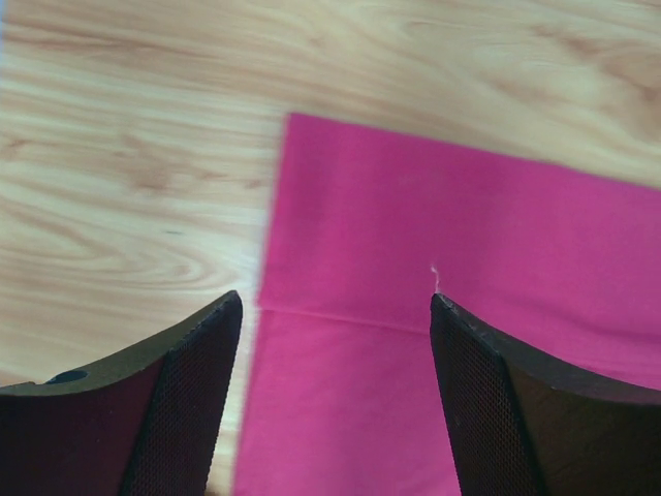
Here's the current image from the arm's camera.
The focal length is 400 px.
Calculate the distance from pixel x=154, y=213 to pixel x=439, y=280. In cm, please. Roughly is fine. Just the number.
20

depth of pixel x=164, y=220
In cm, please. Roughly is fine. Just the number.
27

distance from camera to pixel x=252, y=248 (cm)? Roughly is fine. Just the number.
28

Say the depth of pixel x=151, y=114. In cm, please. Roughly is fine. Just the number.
26

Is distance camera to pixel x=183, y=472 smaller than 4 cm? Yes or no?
no

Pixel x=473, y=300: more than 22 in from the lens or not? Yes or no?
no

